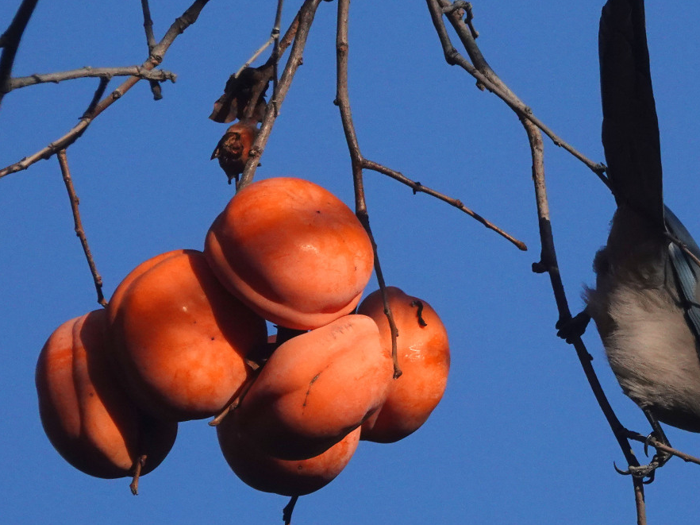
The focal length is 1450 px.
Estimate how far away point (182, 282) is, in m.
0.632
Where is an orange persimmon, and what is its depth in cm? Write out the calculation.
Location: (182, 337)
Edge pixels: (157, 257), (206, 415)
Apparent span = sqrt((206 - 157)^2 + (415 - 257)^2) = 165 px
Actual span ≈ 7.1 cm
Depth = focal length * actual span / apparent span = 1450 * 7.1 / 165 = 62.4 cm
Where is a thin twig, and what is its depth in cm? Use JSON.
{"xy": [578, 343], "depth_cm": 76.7}
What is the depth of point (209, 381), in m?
0.618
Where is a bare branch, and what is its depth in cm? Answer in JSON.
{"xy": [354, 140], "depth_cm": 69.3}
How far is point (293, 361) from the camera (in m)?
0.620
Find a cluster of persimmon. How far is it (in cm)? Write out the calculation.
Location: (232, 353)
Edge pixels: (38, 395), (432, 310)
Apparent span = sqrt((432 - 38)^2 + (395 - 310)^2) = 403 px
Actual span ≈ 17.7 cm
Depth = focal length * actual span / apparent span = 1450 * 17.7 / 403 = 63.7 cm
